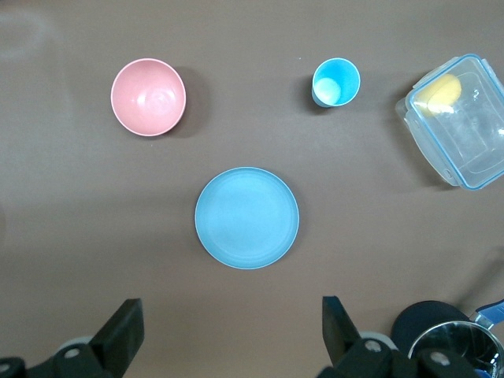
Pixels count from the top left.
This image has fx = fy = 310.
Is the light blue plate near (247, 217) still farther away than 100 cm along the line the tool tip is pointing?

no

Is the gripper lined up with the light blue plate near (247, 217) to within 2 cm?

no

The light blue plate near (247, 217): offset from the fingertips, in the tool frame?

0.3 cm to the right, 4.4 cm down, 43.0 cm forward

